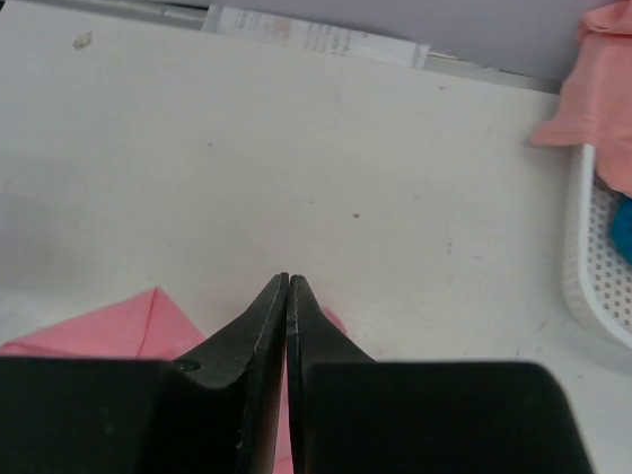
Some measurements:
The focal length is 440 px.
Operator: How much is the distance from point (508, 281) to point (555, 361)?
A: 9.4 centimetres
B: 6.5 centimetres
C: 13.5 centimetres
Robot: A
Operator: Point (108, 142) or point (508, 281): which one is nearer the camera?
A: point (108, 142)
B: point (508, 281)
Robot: B
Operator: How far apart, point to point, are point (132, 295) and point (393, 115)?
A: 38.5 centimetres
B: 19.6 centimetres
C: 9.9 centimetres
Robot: A
